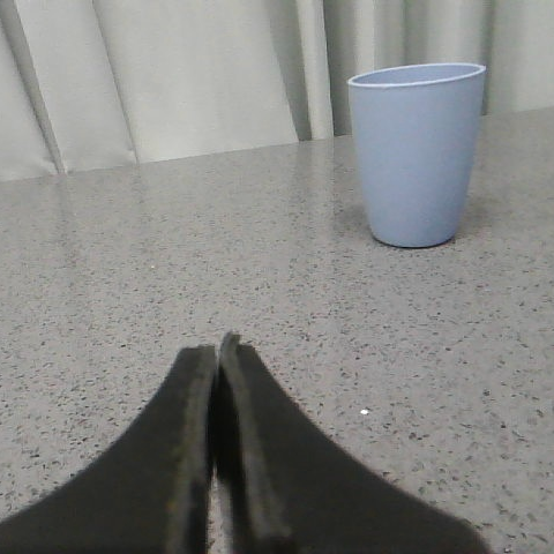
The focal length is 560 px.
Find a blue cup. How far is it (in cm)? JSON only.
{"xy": [417, 154], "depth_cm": 32.9}
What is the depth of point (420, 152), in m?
0.329
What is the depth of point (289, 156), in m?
0.621
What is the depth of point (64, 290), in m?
0.378
